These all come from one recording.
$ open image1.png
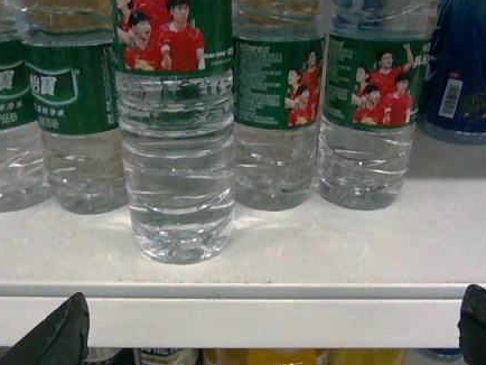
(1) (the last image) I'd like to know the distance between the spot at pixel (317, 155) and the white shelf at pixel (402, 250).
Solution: approximately 9.4 centimeters
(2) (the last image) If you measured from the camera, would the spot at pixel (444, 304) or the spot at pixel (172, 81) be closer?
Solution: the spot at pixel (172, 81)
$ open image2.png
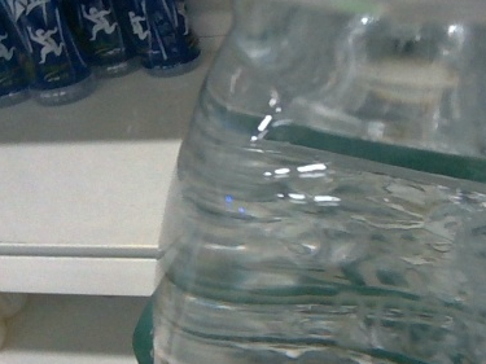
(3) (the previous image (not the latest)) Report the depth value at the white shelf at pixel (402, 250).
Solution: approximately 28.0 centimeters
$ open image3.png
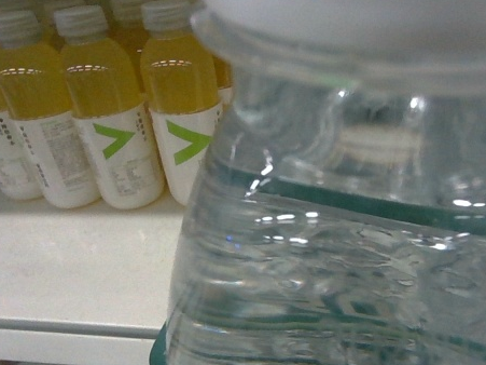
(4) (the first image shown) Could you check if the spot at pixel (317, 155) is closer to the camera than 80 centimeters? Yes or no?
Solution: yes
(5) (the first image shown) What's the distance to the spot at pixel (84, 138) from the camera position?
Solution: approximately 28.3 centimeters
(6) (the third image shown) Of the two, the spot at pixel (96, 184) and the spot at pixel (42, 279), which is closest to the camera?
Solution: the spot at pixel (42, 279)
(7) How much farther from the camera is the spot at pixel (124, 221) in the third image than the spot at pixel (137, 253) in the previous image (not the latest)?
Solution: 7.6 centimeters
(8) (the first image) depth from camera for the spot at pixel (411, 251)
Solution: approximately 28.0 centimeters
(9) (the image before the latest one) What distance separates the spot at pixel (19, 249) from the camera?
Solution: approximately 38.4 centimeters
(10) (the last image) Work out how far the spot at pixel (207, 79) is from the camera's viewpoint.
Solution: approximately 37.6 centimeters
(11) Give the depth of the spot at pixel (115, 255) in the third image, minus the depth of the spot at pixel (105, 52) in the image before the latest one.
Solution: -20.0 centimeters
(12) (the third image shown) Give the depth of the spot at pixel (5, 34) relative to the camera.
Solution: approximately 41.0 centimeters
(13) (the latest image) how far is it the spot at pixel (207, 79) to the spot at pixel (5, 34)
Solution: approximately 18.6 centimeters
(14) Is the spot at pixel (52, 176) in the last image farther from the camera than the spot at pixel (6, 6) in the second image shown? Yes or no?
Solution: no
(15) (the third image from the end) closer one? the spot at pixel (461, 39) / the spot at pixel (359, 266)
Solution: the spot at pixel (359, 266)
